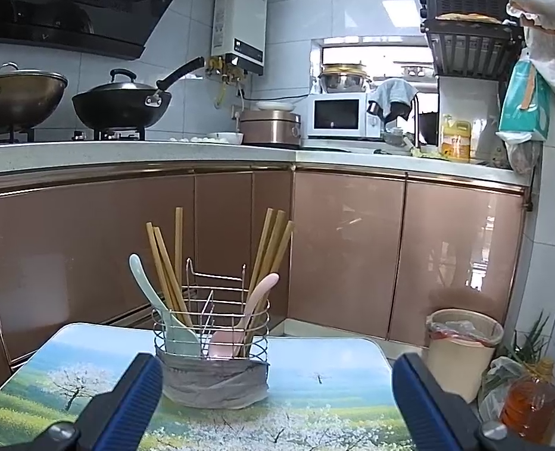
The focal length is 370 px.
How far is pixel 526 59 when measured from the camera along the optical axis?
0.85 meters

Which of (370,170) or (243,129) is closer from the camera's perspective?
(370,170)

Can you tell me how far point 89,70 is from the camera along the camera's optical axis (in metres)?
1.13

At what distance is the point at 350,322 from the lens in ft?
4.66

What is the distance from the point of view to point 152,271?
82.4 centimetres

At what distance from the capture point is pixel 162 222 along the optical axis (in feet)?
2.74

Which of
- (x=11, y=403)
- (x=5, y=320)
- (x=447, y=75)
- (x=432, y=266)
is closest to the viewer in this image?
(x=11, y=403)

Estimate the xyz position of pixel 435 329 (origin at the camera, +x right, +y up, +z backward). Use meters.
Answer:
(0.502, -0.323, -1.047)

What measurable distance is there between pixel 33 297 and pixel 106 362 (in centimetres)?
19.9

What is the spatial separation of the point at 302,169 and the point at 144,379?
1.36 m

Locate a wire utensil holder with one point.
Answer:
(215, 332)

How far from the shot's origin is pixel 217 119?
1.85 meters

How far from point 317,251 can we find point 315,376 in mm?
954

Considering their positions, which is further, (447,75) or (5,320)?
(447,75)

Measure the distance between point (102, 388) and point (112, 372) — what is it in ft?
0.14

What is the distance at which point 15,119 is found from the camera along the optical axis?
2.116 feet

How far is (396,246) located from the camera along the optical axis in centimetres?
129.0

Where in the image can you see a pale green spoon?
(164,309)

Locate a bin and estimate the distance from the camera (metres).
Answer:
(462, 344), 0.968 metres

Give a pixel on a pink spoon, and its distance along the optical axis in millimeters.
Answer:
(245,315), 405 millimeters

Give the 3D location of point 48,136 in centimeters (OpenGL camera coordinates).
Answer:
(-76.8, 31.6, -103.6)
